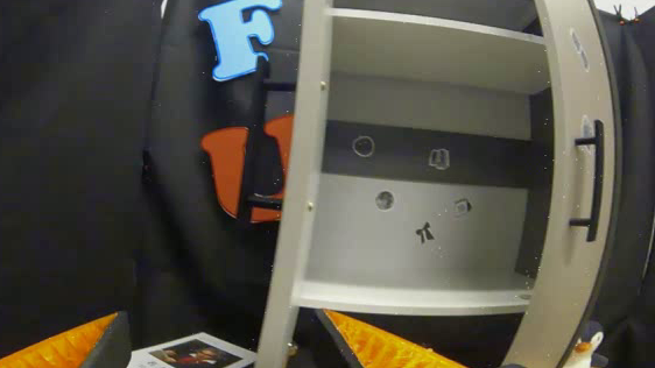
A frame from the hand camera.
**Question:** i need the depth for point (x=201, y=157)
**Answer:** 107.9 cm

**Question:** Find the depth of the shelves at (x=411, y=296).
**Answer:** 52.8 cm

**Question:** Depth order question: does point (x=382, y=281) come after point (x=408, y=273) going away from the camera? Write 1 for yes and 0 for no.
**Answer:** 0

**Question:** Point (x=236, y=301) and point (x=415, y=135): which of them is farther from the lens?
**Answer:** point (x=236, y=301)

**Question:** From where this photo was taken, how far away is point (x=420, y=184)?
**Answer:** 73.6 cm

